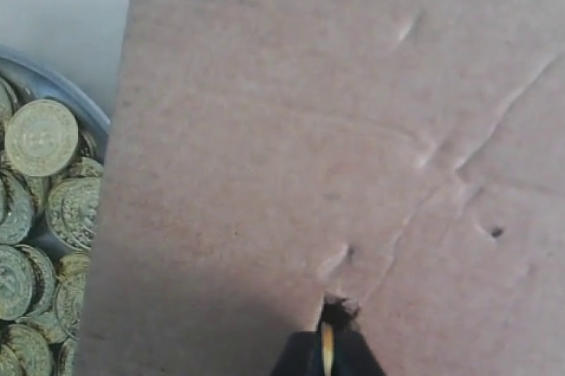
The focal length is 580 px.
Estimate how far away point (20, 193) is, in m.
0.261
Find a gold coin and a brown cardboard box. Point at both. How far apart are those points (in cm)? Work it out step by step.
Gold coin: at (43, 130), depth: about 25.6 cm
Brown cardboard box: at (449, 141), depth: about 12.6 cm
Gap in the image plane: about 15.1 cm
Depth gap = 25.6 - 12.6 = 13.0 cm
Total distance = sqrt(gap in the image plane^2 + depth gap^2) = sqrt(15.1^2 + 13.0^2) = 19.9 cm
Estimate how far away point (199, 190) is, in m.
0.140
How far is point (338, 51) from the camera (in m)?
0.130
